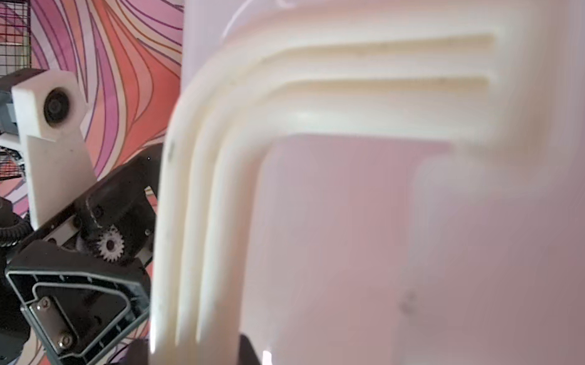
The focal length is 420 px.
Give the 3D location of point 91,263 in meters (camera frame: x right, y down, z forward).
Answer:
(-0.093, 0.036, 0.184)

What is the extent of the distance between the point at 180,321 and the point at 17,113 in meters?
0.18

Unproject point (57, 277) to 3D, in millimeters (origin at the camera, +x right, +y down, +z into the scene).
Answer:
(-110, 43, 185)

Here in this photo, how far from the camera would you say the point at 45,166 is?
220mm

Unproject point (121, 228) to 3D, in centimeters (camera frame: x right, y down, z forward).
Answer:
(-10.8, 2.8, 25.5)

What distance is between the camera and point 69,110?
218 mm

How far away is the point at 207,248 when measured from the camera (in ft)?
0.26

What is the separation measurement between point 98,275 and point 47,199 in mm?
82

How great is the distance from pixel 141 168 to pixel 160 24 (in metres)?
0.53

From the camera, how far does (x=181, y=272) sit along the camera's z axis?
0.08 meters

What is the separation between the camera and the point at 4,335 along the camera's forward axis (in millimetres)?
277

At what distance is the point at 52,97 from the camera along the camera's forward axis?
20.5cm

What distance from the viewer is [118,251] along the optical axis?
9.93 inches

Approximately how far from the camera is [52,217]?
0.23 metres

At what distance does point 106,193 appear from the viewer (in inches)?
9.53

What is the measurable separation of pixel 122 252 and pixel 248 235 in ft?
0.67
